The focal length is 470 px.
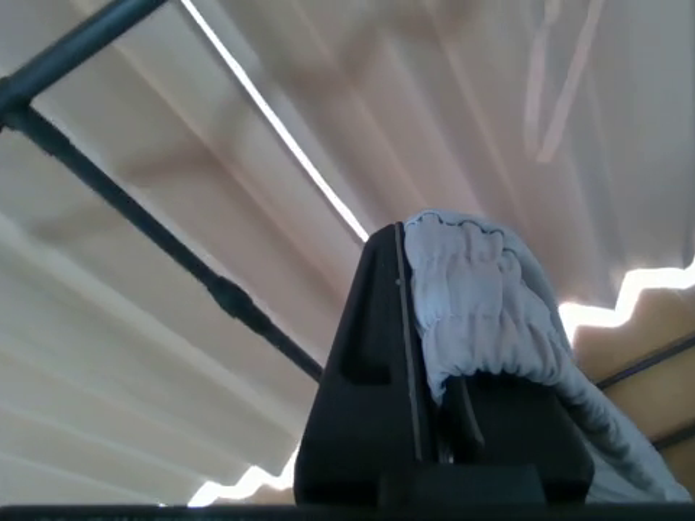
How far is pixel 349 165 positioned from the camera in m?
0.822

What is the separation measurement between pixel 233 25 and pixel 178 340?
2.172ft

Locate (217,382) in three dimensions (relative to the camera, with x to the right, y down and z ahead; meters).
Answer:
(-0.311, 0.295, 1.155)

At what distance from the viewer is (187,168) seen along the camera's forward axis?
0.778 metres

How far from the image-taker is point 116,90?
68.1cm

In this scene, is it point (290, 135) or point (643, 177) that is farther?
point (643, 177)

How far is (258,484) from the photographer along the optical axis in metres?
1.439

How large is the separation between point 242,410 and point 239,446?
149 millimetres

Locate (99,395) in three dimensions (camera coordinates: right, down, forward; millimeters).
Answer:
(-565, 309, 1107)

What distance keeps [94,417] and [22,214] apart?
0.585 m

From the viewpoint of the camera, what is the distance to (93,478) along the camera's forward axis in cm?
130.5

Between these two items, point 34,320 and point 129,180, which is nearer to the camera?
point 129,180

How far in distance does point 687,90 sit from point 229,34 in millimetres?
783

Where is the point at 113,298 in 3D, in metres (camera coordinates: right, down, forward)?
(-0.450, 0.075, 0.937)

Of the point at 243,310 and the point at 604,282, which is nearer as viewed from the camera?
the point at 243,310

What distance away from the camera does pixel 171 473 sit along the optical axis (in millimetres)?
1372

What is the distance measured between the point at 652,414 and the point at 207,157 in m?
1.059

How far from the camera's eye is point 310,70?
71.1 centimetres

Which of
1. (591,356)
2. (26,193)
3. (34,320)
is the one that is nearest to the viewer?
(26,193)

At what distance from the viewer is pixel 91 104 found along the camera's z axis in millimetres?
683

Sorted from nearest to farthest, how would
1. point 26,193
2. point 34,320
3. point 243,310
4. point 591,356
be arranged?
1. point 243,310
2. point 26,193
3. point 34,320
4. point 591,356

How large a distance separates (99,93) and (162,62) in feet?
0.320

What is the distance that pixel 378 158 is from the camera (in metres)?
0.834
